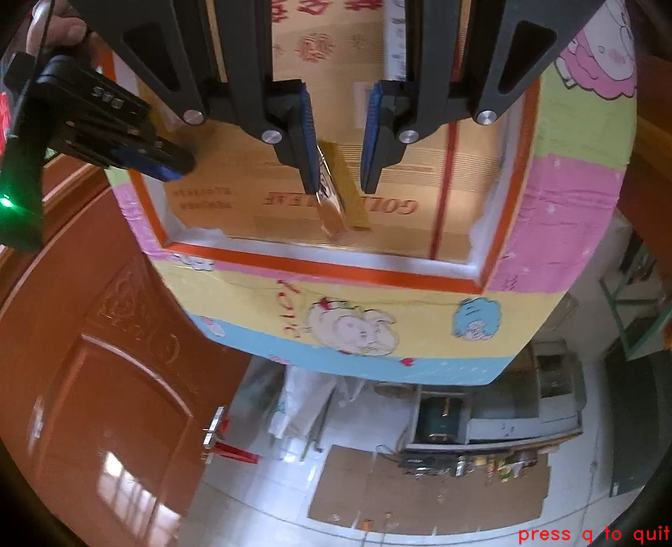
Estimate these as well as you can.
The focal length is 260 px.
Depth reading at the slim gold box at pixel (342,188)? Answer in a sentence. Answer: I'd say 169 mm.
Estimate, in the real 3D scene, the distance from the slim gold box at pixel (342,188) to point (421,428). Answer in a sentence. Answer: I'd say 1545 mm.
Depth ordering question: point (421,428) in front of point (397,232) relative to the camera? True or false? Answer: false
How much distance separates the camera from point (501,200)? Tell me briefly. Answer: About 130 mm.
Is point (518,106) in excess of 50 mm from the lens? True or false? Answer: true
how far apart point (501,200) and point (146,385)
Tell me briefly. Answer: Just about 800 mm.
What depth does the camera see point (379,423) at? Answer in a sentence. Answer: It's 1542 mm away.
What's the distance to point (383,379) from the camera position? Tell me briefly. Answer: About 371 mm from the camera.
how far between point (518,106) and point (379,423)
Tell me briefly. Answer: approx 1956 mm
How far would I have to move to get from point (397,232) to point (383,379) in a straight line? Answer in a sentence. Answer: My estimate is 290 mm.
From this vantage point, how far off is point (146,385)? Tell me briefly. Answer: Around 477 mm.
